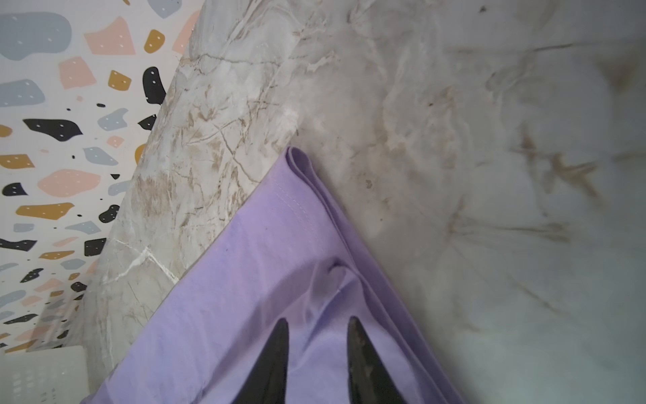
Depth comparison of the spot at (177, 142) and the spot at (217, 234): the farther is the spot at (177, 142).
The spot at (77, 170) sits 31.4 cm from the camera.
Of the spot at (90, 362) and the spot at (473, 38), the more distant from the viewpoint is the spot at (90, 362).
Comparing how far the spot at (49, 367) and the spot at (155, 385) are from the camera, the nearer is the spot at (155, 385).
